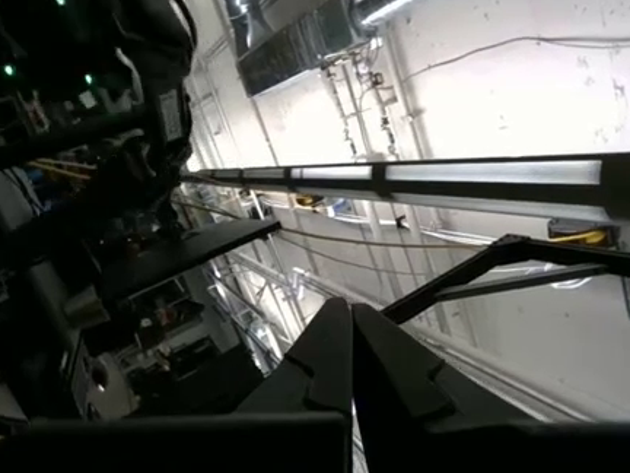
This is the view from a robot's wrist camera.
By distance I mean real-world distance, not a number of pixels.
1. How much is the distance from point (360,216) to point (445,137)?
1.20m
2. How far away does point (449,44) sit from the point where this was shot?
2.62m
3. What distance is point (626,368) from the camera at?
2.43m
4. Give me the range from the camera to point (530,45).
2.24m
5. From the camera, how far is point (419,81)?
2.88m
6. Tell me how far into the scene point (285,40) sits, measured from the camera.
3.35m
